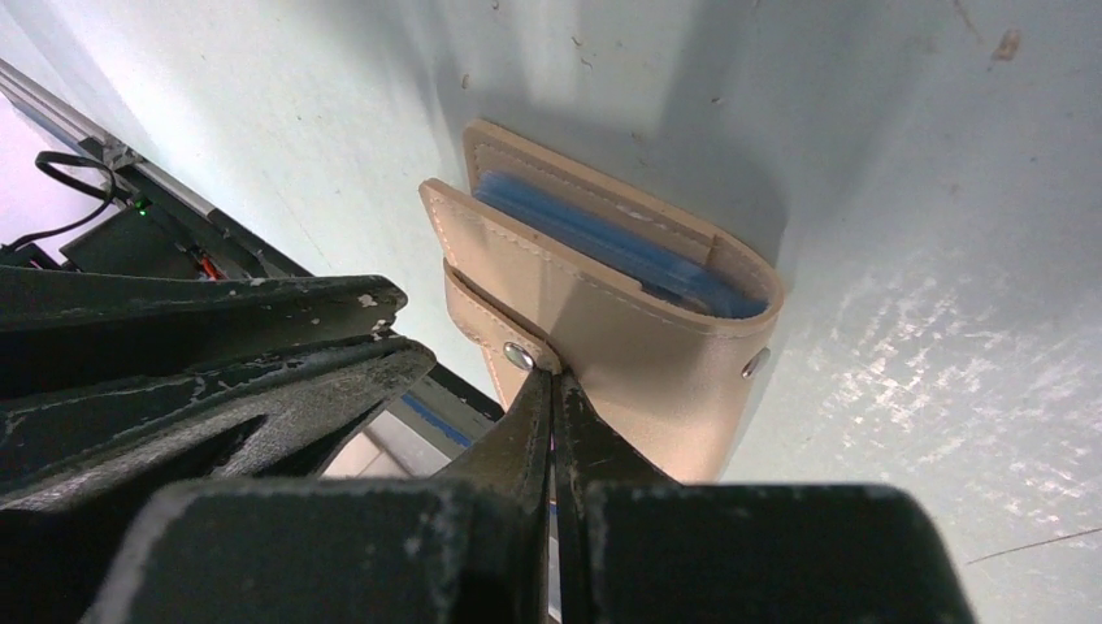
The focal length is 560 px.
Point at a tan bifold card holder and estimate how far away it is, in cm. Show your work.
Pixel: (552, 311)
Edge pixels: (440, 239), (751, 379)
Size in the image = sqrt((751 - 440)^2 + (379 - 239)^2) = 341 px
Actual size: about 7.7 cm
Depth = focal length * actual size / size in the image = 560 * 7.7 / 341 = 12.6 cm
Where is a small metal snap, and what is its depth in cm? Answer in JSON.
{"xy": [517, 356], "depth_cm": 14.5}
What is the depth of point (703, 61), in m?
0.078
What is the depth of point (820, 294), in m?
0.094
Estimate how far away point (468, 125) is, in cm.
11.9
